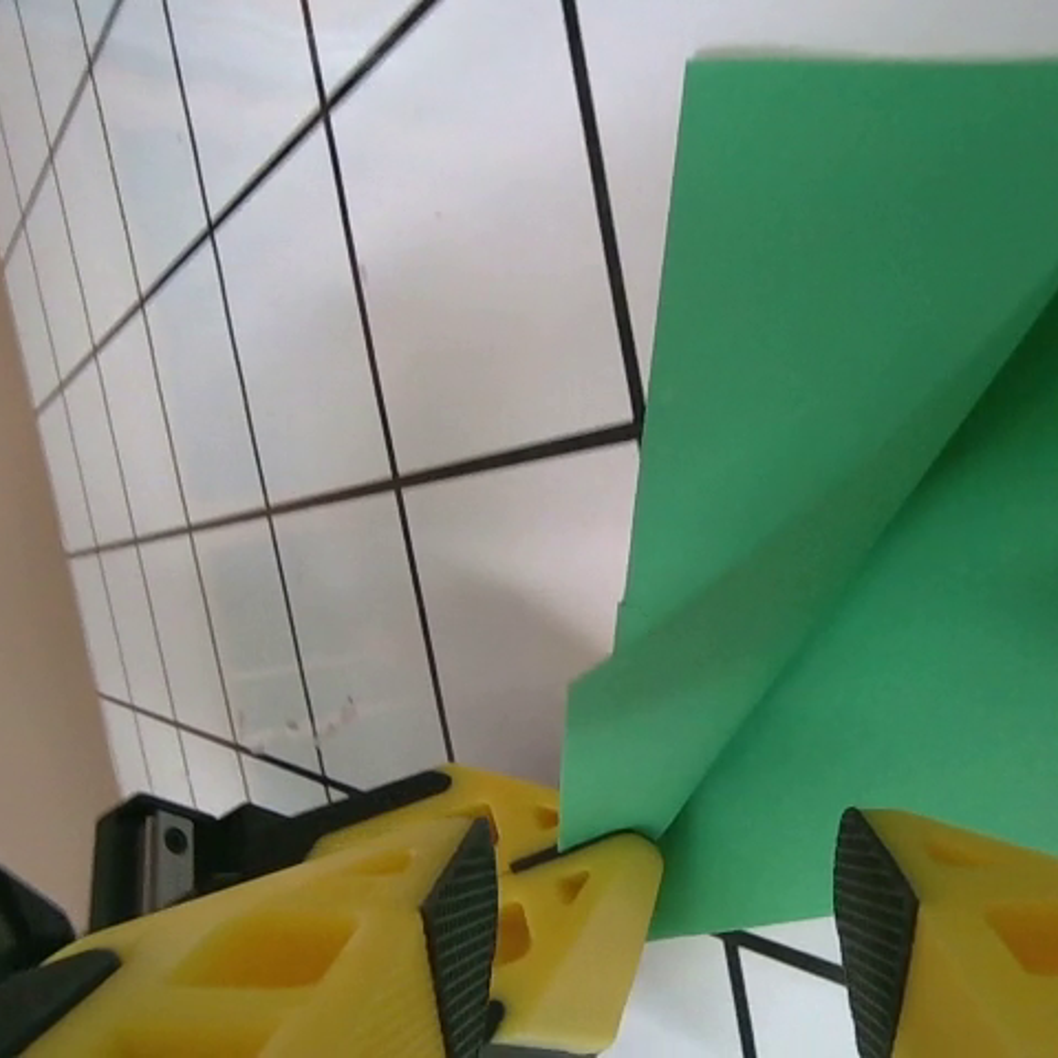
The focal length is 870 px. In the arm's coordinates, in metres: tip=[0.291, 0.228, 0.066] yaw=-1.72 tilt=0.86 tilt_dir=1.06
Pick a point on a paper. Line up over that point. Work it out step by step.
Paper: pixel (940, 519)
Where the gripper would land: (933, 717)
Offset right in the image ≈ 0.000 m
Offset up in the image ≈ 0.030 m
Image right, in the arm's axes = (cos(yaw), sin(yaw)) = (cos(-1.72), sin(-1.72)) = (-0.149, -0.989)
Image up, in the arm's axes = (-sin(yaw), cos(yaw)) = (0.989, -0.149)
Move = offset right × image right + offset up × image up = 0.000 × (-0.149, -0.989) + 0.030 × (0.989, -0.149) = (0.030, -0.004) m
Target = tip + move = (0.291, 0.228) + (0.030, -0.004) = (0.321, 0.224) m
Distance to move = √(0.030² + (-0.004)²) = 0.030 m
Lined up before moving (within 0.02 m)? 0.030 ≥ 0.02, so no
